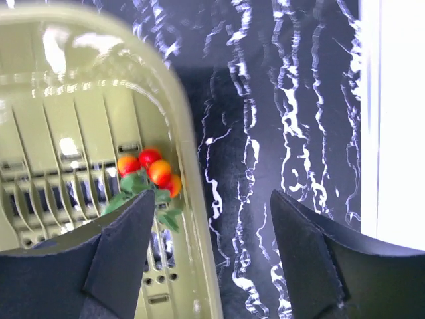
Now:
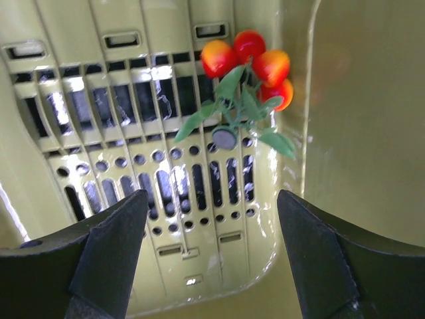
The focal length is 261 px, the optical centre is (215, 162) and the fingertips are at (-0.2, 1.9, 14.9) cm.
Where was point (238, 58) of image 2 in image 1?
[141, 165]
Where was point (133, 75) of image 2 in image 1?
[78, 176]
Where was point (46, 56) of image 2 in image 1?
[23, 166]
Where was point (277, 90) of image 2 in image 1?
[165, 186]
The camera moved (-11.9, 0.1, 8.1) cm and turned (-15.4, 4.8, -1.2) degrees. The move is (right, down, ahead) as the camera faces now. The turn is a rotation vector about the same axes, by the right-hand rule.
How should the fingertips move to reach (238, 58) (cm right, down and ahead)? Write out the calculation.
In image 1: (141, 165)
Lens distortion: small
Without the rotation = (141, 165) rotated by (15.4, -4.8, 1.2) degrees = (114, 90)
Parallax in x = 114 - 238 = -124 px
Pixels from centre = 114 - 215 = -101 px
Depth = (focal length · move right - pixels from centre · move ahead) / parallax = (261 · (-11.9) - (-101) · 8.1) / (-124) = (-3105.9 - (-818.1)) / (-124) = -2287.8 / (-124) = 18.5 cm
Right of the camera = (x - centre x) · depth / focal length = (238 - 215) · 18.5 / 261 = 1.6 cm
Down from the camera = (y - centre y) · depth / focal length = (58 - 162) · 18.5 / 261 = -7.4 cm
Offset = (right, down, depth) - fingertips = (1.6, -7.4, 18.5) - (-0.2, 1.9, 14.9) = (1.8, -9.3, 3.6) cm
Between the fingers? no
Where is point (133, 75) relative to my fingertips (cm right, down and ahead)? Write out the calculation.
In image 1: (78, 176)
Lens distortion: small
Without the rotation = (78, 176) rotated by (15.4, -4.8, 1.2) degrees = (45, 100)
Parallax in x = 45 - 133 = -88 px
Pixels from centre = 45 - 215 = -170 px
Depth = (focal length · move right - pixels from centre · move ahead) / parallax = (261 · (-11.9) - (-170) · 8.1) / (-88) = (-3105.9 - (-1377)) / (-88) = -1728.9 / (-88) = 19.6 cm
Right of the camera = (x - centre x) · depth / focal length = (133 - 215) · 19.6 / 261 = -6.2 cm
Down from the camera = (y - centre y) · depth / focal length = (75 - 162) · 19.6 / 261 = -6.5 cm
Offset = (right, down, depth) - fingertips = (-6.2, -6.5, 19.6) - (-0.2, 1.9, 14.9) = (-6.0, -8.4, 4.7) cm
Between the fingers? no
